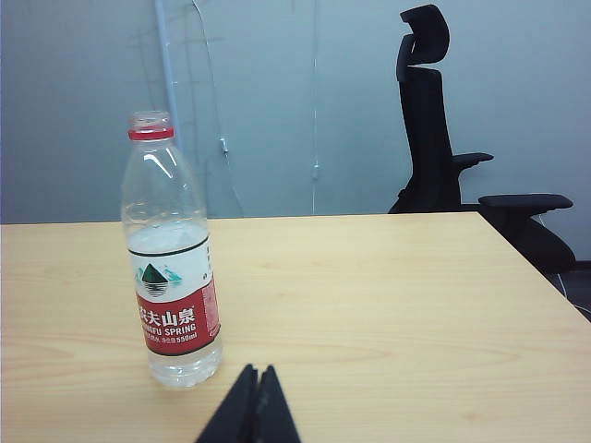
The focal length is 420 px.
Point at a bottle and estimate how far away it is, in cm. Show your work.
Position in the image: (171, 259)
Edges: (146, 111), (193, 385)
Size in pixels = sqrt((193 - 146)^2 + (385 - 111)^2) = 278 px
Actual size ≈ 22.4 cm
Depth = focal length * actual size / size in pixels = 420 * 22.4 / 278 = 33.8 cm
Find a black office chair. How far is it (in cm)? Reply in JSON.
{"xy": [443, 149], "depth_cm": 120.5}
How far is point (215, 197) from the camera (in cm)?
196.3
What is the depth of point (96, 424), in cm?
32.5
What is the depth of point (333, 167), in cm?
189.0
